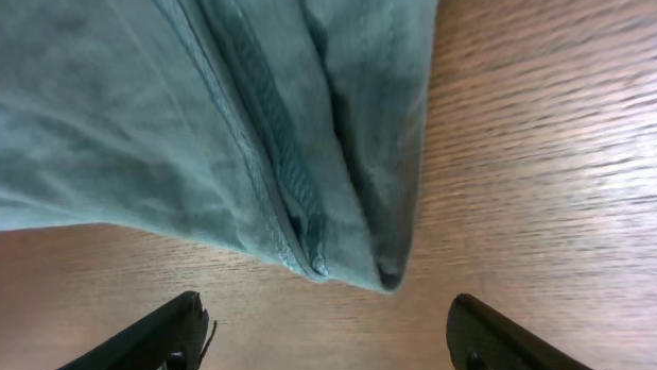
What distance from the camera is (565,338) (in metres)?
0.12

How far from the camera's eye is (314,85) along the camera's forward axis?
9.0cm

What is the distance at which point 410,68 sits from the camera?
8.3cm

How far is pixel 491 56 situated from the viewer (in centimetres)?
8.0

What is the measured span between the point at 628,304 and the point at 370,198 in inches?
3.55

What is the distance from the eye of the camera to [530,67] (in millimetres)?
79

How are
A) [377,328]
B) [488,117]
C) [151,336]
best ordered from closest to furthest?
1. [151,336]
2. [488,117]
3. [377,328]

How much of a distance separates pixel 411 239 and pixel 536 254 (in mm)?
38

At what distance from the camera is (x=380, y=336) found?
0.15m

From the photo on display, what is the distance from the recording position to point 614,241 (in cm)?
9.9

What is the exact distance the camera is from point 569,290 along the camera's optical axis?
11.3 centimetres

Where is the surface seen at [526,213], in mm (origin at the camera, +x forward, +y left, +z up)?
(100, -58, -8)

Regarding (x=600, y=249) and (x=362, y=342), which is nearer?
(x=600, y=249)

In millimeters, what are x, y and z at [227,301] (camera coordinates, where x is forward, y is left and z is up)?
(164, 48, -56)

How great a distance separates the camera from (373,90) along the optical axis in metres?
0.09

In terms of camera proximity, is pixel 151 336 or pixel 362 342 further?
pixel 362 342

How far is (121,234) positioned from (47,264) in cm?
7.2

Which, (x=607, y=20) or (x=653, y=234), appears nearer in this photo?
(x=607, y=20)

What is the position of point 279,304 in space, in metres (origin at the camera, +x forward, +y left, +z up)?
(0.155, 0.022, -0.054)

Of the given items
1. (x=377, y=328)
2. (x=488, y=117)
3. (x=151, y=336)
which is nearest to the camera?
(x=151, y=336)

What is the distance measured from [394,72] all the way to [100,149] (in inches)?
4.35

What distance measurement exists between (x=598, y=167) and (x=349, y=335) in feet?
0.38

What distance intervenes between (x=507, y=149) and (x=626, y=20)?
0.04 meters
